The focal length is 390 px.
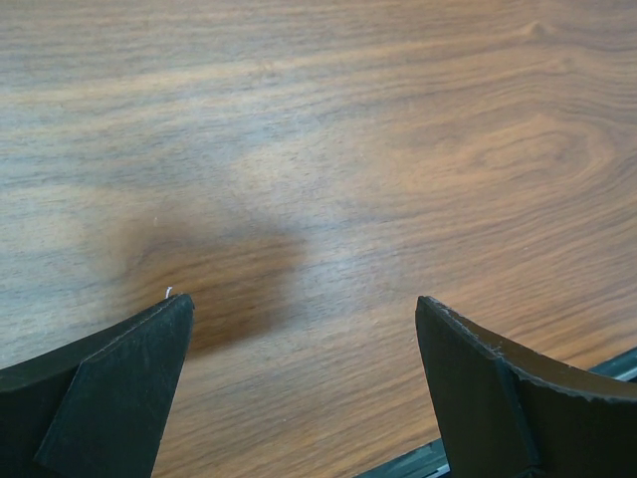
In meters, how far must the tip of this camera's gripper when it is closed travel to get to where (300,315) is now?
0.061

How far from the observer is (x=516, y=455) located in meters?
0.074

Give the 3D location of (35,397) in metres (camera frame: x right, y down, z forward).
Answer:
(-0.051, 0.027, 0.068)

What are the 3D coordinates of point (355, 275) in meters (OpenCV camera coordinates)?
(0.017, 0.018, 0.217)

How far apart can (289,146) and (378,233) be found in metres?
0.069

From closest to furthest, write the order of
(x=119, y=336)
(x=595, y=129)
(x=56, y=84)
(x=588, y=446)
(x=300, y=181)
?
(x=588, y=446), (x=119, y=336), (x=56, y=84), (x=300, y=181), (x=595, y=129)

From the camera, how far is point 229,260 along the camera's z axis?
7.46 inches

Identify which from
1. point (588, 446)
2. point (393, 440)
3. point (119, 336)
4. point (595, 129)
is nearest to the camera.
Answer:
point (588, 446)

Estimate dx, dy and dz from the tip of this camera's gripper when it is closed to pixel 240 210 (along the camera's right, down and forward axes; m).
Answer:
(-0.033, -0.040, 0.040)

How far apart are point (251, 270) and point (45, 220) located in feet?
0.294

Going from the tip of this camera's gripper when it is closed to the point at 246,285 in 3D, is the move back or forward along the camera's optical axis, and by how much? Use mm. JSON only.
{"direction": "forward", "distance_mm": 46}

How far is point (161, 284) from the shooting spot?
179mm

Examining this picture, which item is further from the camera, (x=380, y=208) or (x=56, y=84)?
(x=380, y=208)

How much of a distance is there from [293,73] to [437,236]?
4.88 inches

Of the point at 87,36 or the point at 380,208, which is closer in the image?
the point at 87,36

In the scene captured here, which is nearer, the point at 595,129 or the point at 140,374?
the point at 140,374

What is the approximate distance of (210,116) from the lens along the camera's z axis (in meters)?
0.178

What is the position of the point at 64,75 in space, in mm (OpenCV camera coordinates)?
(-106, -68, 155)

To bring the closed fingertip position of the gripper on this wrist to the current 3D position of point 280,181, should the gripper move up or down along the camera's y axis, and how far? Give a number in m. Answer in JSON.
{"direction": "up", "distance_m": 0.055}

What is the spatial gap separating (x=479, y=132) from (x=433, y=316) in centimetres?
15.6

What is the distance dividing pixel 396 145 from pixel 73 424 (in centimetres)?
19.0

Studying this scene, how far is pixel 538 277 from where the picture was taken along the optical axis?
0.273 m

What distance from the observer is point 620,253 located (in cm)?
30.6

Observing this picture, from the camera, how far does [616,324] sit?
314mm

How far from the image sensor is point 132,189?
17.0 centimetres

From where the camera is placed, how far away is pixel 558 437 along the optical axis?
6.0cm

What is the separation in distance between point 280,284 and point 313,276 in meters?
0.018
